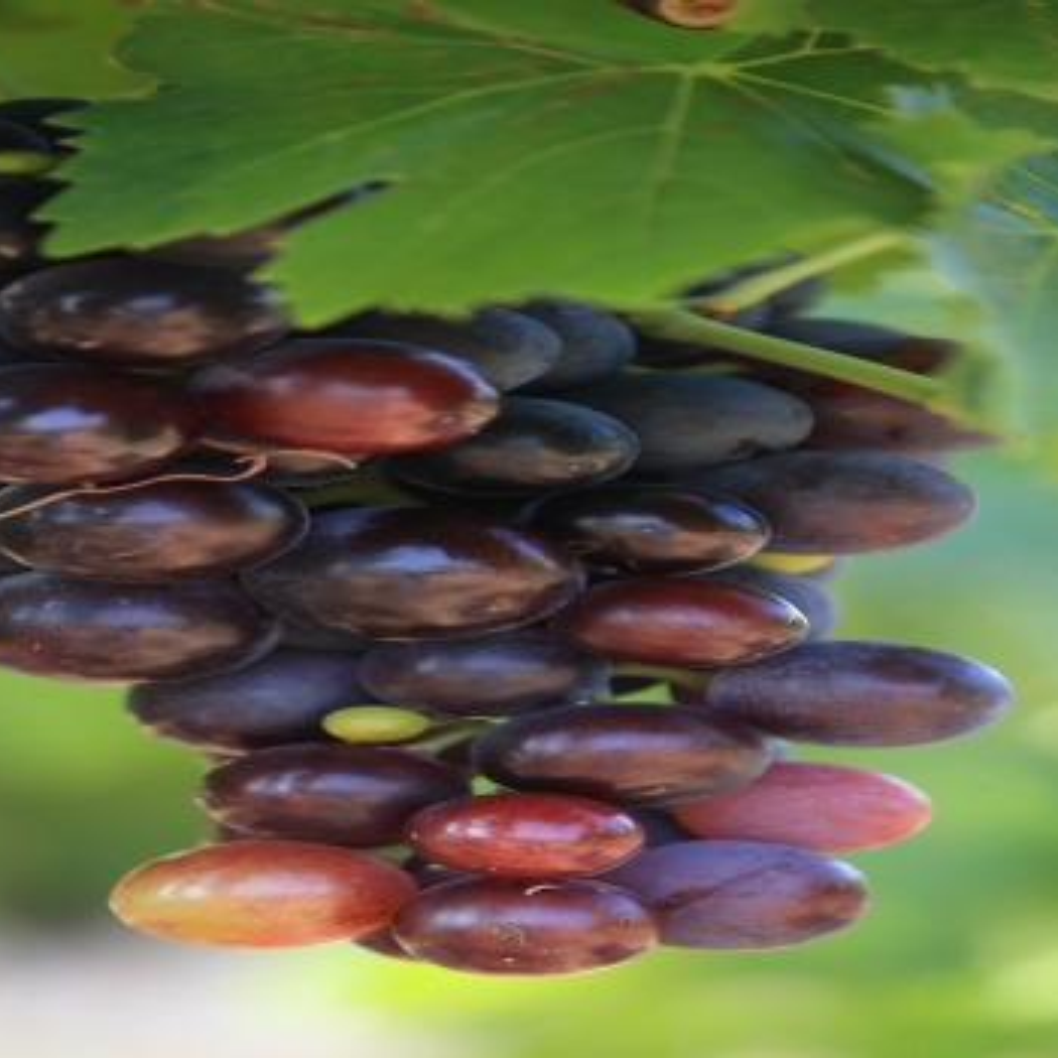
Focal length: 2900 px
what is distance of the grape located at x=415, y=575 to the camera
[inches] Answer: 8.4
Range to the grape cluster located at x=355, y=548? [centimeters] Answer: 21.6
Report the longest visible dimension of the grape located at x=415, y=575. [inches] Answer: 1.0
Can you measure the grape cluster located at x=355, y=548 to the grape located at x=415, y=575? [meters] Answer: 0.005
